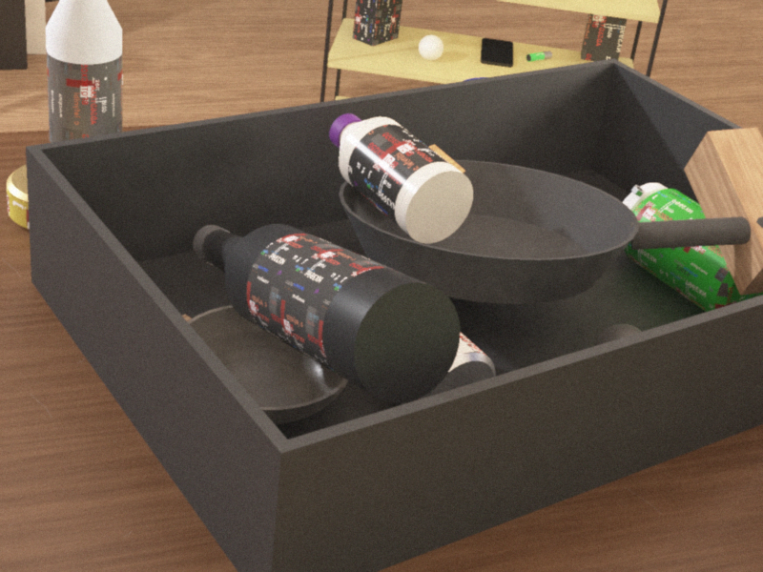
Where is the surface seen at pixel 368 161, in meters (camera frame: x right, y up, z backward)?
(-0.010, 0.097, -0.973)

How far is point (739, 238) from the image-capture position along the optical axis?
0.973 m

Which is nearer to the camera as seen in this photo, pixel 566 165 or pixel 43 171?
pixel 43 171

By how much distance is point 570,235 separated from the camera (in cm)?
106.4

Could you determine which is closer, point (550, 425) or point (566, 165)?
point (550, 425)

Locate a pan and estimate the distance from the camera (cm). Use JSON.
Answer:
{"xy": [527, 230], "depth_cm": 107.4}

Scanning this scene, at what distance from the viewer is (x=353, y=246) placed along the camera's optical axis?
1.102 meters

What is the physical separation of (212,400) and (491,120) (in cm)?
54.4

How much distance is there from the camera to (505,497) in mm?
803

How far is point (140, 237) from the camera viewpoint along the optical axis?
102.9cm

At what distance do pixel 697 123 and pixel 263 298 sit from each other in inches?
20.41

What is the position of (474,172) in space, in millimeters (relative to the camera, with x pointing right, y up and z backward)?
(83, 101, -1106)

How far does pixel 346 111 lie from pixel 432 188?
0.178 metres

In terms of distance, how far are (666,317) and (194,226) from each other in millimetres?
407

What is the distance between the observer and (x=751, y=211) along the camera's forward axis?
97.5 centimetres

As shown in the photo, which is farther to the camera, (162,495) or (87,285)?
(87,285)

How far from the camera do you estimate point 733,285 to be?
1.020 metres

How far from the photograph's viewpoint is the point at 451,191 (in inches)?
37.42
